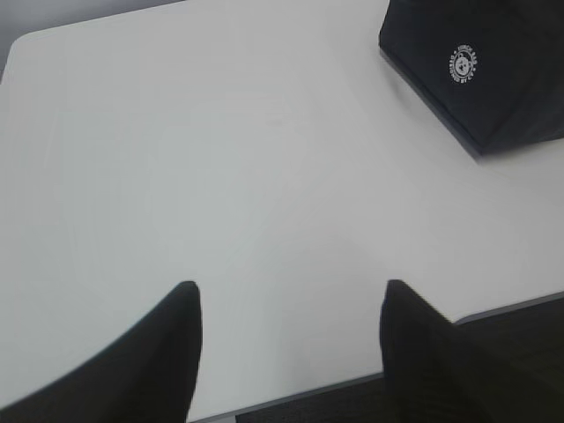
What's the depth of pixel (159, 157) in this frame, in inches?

15.7 in

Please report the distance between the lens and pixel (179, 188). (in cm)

37.4 cm

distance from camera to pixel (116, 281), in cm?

32.6 cm

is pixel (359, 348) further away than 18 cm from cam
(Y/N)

Y

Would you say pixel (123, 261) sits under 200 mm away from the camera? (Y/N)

N

